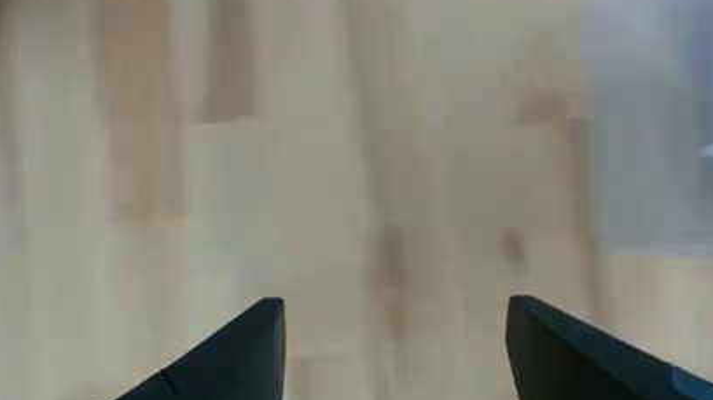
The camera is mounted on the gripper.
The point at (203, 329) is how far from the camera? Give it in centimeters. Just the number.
29.9
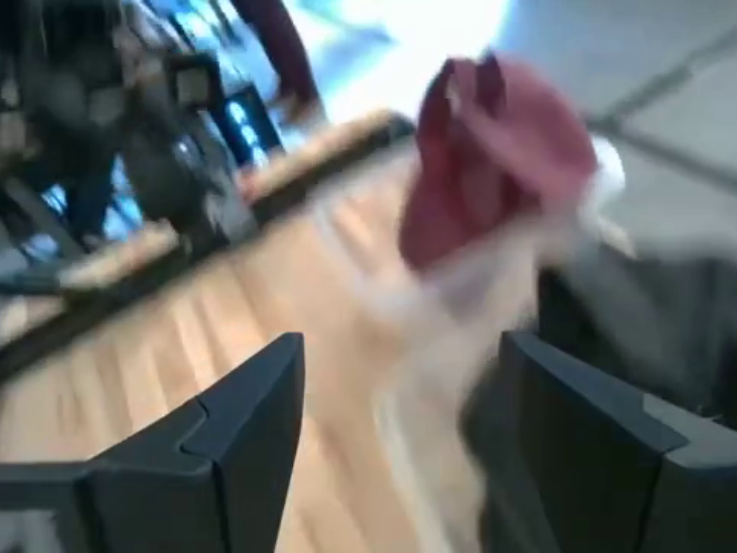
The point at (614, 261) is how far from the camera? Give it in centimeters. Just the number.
33.6
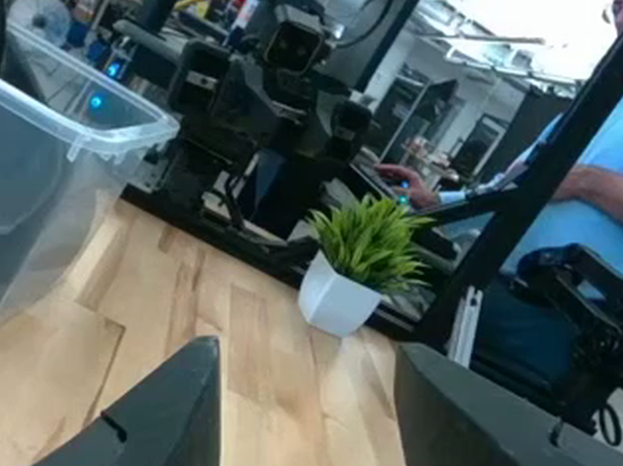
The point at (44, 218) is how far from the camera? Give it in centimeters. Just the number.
34.3
